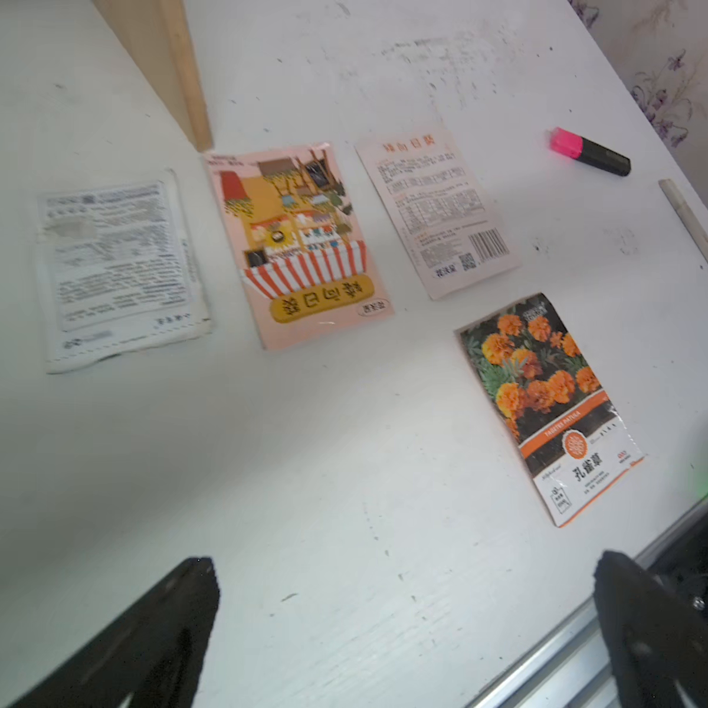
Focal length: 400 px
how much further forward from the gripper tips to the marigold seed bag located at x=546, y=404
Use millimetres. 240 mm
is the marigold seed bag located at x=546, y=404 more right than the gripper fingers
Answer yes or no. yes
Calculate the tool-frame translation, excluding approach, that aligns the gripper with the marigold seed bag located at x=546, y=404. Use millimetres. 128 mm right / 118 mm down
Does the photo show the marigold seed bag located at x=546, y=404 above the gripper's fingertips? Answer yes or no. yes
